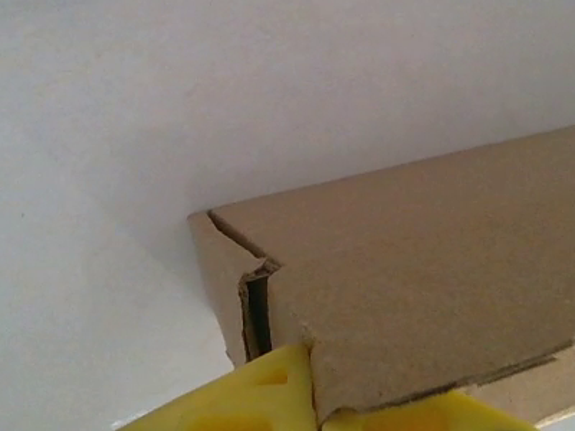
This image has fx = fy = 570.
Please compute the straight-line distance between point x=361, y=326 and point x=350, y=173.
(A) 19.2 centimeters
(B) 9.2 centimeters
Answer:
(A) 19.2 centimeters
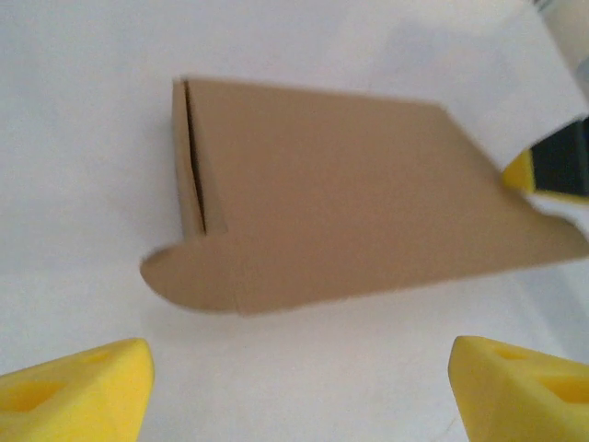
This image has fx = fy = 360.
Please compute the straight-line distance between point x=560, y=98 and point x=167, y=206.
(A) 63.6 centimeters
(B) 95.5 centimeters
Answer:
(A) 63.6 centimeters
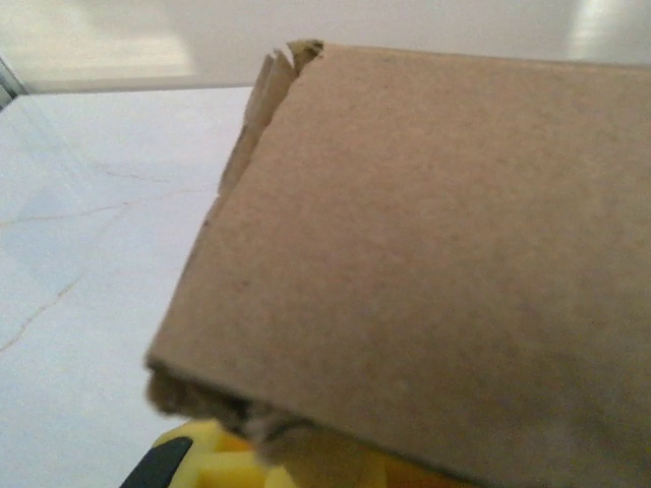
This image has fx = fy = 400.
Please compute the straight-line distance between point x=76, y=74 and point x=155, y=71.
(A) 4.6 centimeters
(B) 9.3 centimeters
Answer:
(B) 9.3 centimeters
